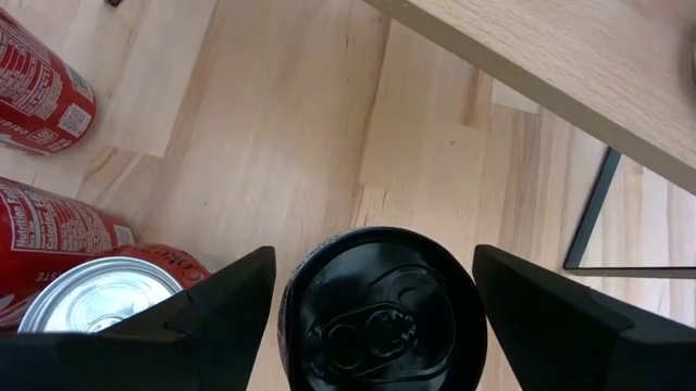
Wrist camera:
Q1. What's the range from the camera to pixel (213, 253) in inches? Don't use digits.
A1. Nine inches.

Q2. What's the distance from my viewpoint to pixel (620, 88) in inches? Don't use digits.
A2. Five inches.

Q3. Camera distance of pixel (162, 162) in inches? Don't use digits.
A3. Ten inches.

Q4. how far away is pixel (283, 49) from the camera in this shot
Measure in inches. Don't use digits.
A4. Eleven inches.

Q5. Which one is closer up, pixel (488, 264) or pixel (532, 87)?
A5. Pixel (488, 264).

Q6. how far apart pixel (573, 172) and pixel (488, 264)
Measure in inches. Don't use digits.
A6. Nine inches.

